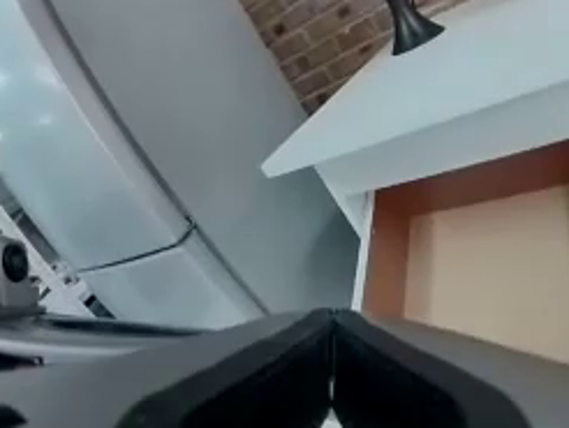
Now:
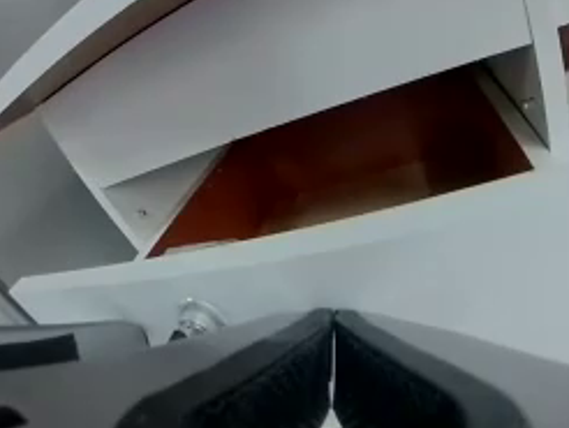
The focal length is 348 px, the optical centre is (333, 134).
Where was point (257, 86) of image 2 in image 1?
[467, 144]
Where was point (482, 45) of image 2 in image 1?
out of view
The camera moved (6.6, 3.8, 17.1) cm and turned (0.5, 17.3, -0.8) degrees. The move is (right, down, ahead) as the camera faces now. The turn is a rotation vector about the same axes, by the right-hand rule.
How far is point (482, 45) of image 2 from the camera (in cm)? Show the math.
Same point in image 1: out of view, so can't triangulate
Estimated depth ≈ 15.1 cm
